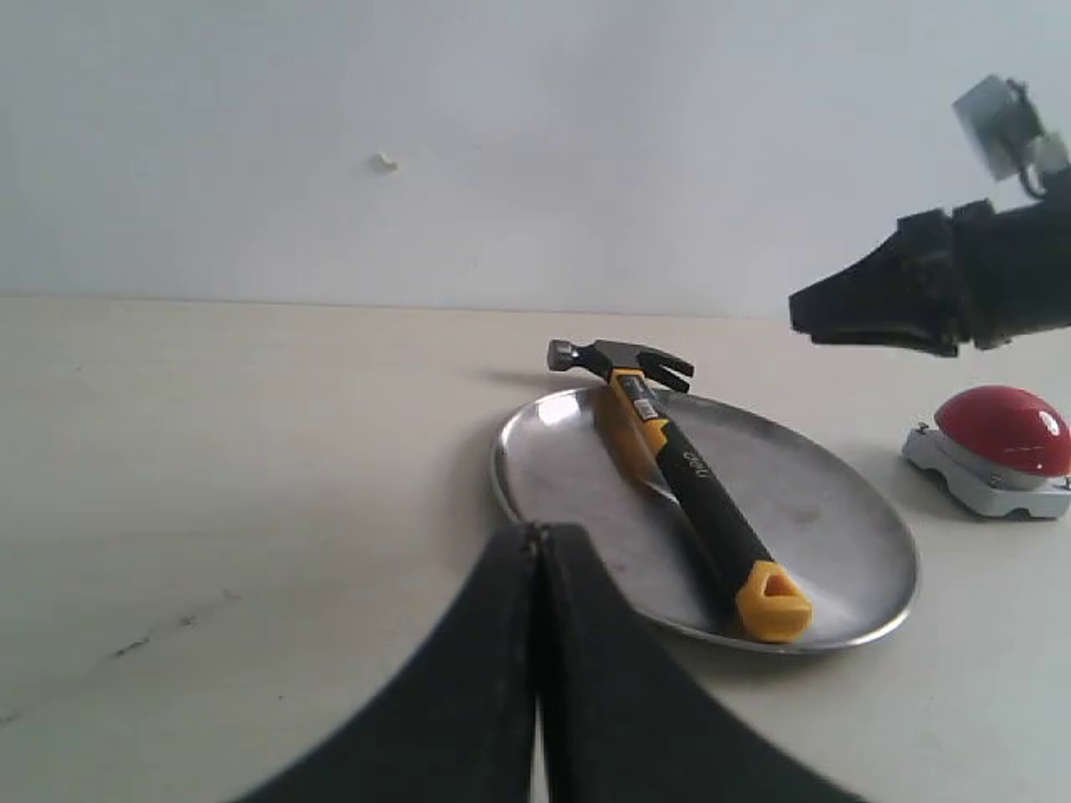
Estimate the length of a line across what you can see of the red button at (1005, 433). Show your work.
True span ≈ 5.4 cm
Opposite edges: (997, 463), (1017, 390)
Span in pixels = sqrt((1017 - 997)^2 + (463 - 390)^2) = 76 px
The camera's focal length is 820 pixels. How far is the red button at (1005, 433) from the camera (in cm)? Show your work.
Distance = focal length * true span / span in pixels = 820 * 5.4 / 76 = 58.3 cm
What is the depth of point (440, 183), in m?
0.67
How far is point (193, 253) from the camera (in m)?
0.63
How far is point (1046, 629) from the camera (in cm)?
47.2
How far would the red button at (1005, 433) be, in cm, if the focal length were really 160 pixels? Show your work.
Distance = focal length * true span / span in pixels = 160 * 5.4 / 76 = 11.4 cm
